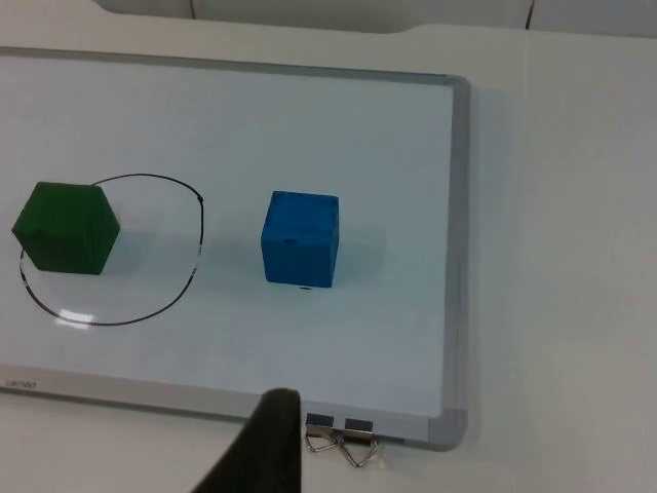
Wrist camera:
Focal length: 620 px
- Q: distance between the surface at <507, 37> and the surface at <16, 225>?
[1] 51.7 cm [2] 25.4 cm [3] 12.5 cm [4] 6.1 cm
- [1] 51.7 cm
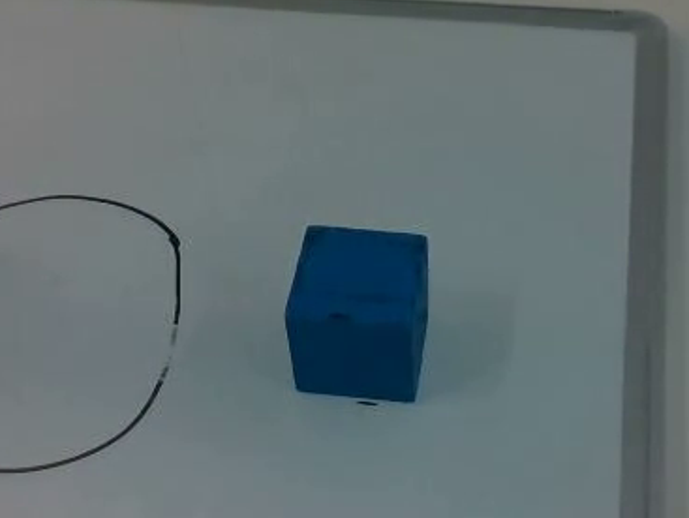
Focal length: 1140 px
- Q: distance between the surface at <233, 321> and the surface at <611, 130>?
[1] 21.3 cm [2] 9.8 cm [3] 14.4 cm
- [1] 21.3 cm
